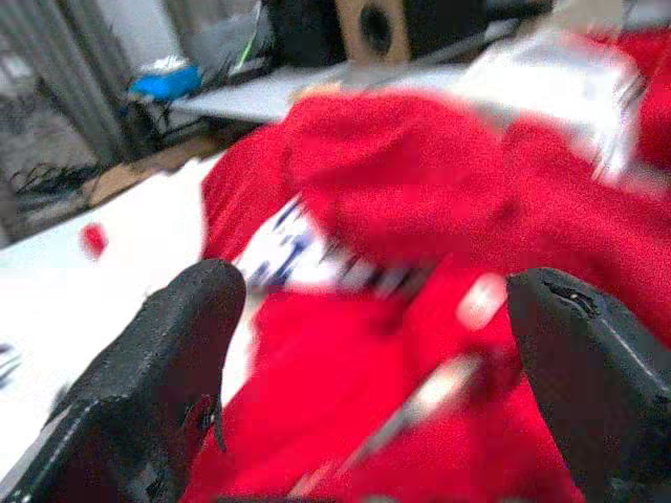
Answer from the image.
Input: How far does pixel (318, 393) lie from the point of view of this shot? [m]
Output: 0.149 metres.
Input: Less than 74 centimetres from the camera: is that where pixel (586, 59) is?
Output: Yes.
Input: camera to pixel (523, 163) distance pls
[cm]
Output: 23.0 centimetres.
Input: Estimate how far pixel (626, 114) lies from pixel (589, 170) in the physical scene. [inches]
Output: 3.7 inches.
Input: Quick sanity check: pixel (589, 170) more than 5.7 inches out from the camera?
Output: Yes.
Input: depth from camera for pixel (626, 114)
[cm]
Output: 26.9 centimetres.
